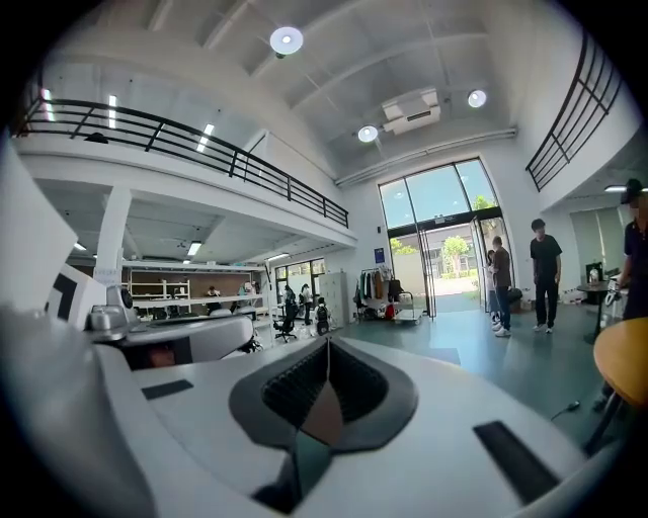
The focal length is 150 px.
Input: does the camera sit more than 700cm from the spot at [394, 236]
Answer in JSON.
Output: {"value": false}
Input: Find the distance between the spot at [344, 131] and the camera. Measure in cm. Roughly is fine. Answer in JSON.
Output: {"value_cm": 363}
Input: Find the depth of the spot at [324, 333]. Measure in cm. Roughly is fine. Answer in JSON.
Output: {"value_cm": 364}
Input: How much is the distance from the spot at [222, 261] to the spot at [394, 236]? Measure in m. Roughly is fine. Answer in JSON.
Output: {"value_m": 6.22}
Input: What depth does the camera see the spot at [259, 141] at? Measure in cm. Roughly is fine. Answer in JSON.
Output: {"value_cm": 299}
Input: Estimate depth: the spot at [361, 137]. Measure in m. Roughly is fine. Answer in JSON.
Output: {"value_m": 3.11}
